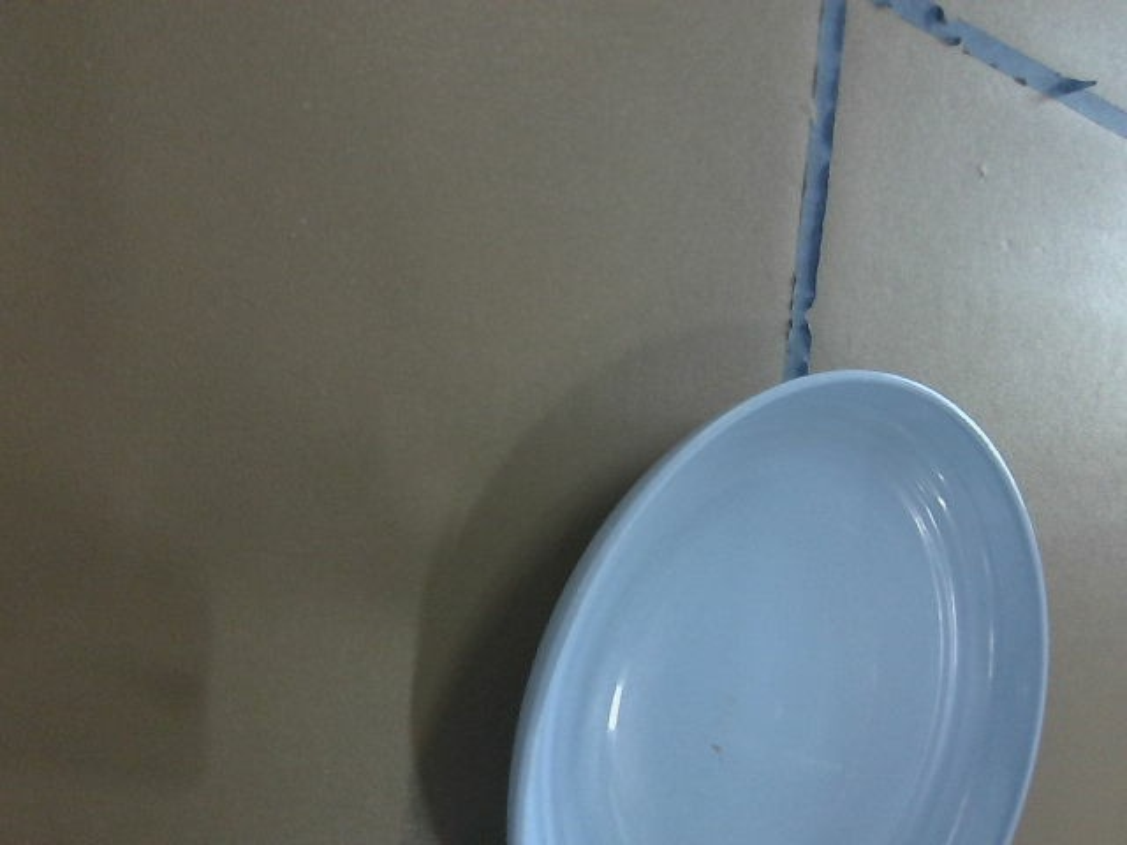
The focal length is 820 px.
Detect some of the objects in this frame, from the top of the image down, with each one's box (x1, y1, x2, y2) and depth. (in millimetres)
1. blue tape: [784, 0, 845, 378]; 240 mm
2. blue tape: [872, 0, 1127, 139]; 283 mm

